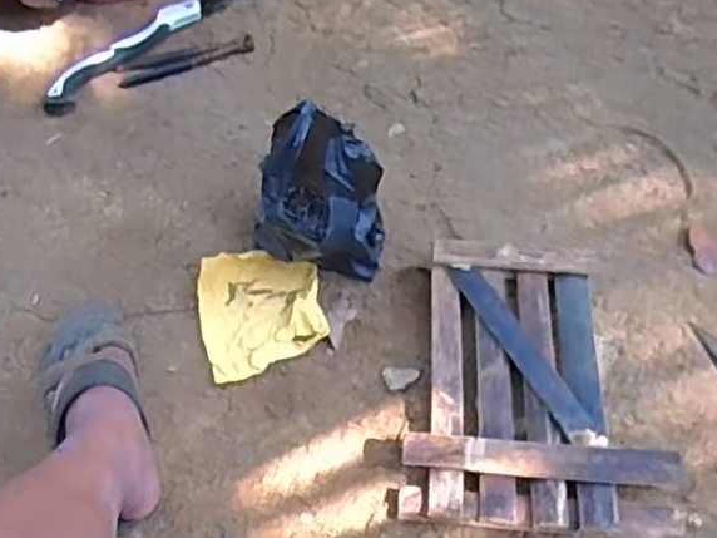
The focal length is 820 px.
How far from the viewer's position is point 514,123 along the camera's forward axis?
1219mm

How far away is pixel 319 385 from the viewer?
0.95 m

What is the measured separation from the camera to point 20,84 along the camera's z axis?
128.1 centimetres

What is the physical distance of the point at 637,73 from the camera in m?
1.31

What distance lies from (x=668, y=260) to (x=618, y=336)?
153 mm

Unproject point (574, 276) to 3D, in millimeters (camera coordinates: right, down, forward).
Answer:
(262, 11, 998)

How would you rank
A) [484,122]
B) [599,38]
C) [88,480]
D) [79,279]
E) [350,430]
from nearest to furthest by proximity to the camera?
1. [88,480]
2. [350,430]
3. [79,279]
4. [484,122]
5. [599,38]

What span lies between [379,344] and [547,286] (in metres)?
0.21

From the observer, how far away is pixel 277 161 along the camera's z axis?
935mm

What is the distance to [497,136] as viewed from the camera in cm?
120.4

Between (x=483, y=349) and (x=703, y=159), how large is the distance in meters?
0.48

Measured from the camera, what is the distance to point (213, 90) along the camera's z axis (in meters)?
1.28

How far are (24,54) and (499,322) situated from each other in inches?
35.11

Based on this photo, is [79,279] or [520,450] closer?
[520,450]

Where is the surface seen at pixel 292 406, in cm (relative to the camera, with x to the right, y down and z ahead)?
(-7.6, 16.0, 93.0)

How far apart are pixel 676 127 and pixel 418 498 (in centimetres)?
71.0

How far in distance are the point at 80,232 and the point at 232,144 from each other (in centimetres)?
25.1

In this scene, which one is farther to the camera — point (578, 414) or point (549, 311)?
point (549, 311)

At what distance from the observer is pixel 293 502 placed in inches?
33.69

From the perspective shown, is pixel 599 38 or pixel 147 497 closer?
pixel 147 497

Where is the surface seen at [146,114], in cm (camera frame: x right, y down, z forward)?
(-32.0, -23.0, 124.8)

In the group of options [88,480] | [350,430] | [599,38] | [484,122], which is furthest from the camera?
[599,38]

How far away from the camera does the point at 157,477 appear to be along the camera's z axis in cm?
82.5
